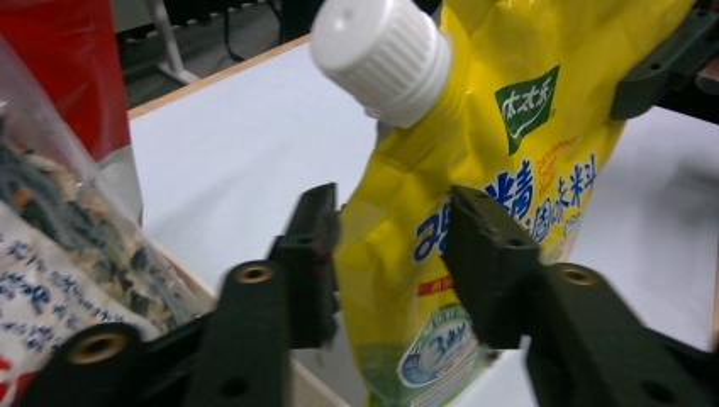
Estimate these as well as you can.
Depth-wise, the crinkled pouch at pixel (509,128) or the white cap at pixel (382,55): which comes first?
The white cap
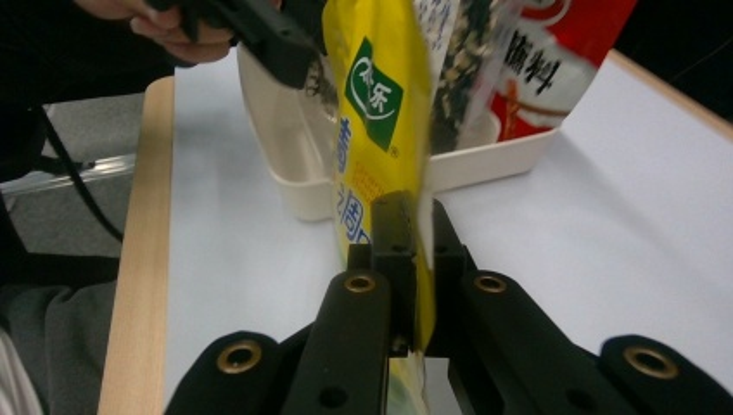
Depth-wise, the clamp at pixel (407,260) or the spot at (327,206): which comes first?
The clamp at pixel (407,260)
